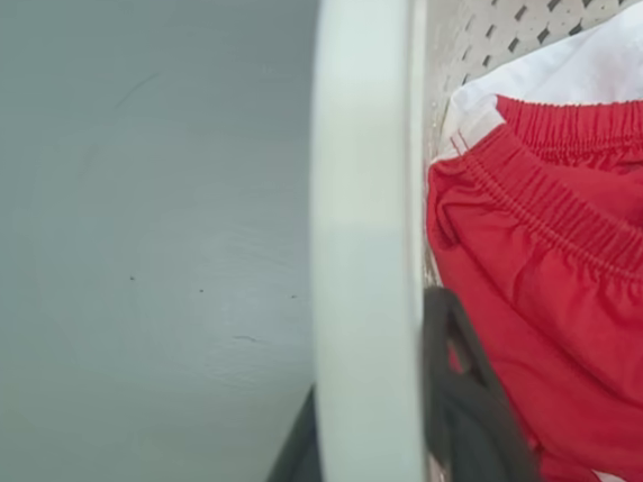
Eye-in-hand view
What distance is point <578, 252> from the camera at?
15.0 cm
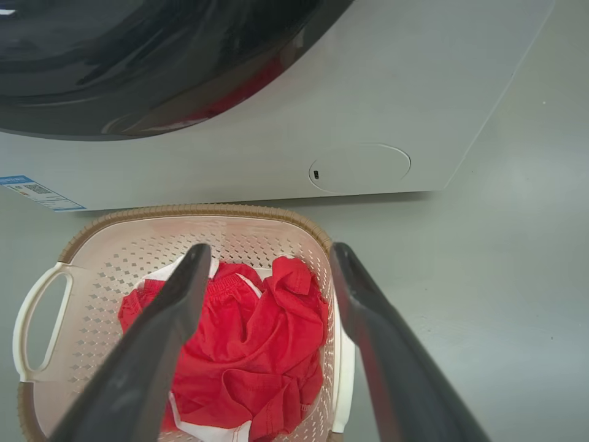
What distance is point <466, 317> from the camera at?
34.2 cm
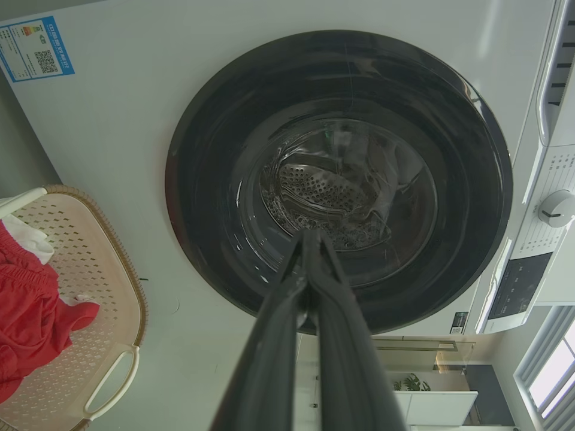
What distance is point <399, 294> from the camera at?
48.1 cm
